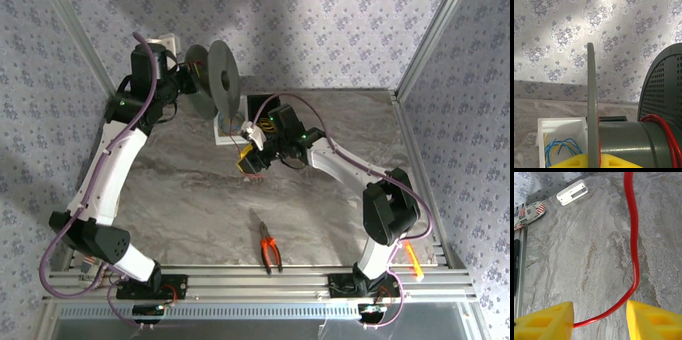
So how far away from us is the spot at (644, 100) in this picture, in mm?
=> Looks like 211 mm.
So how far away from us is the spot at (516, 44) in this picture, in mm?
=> Looks like 431 mm.
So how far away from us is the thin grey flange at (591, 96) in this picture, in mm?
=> Looks like 72 mm.
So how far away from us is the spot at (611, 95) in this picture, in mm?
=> Looks like 651 mm.
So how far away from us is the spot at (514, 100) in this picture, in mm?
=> Looks like 548 mm.
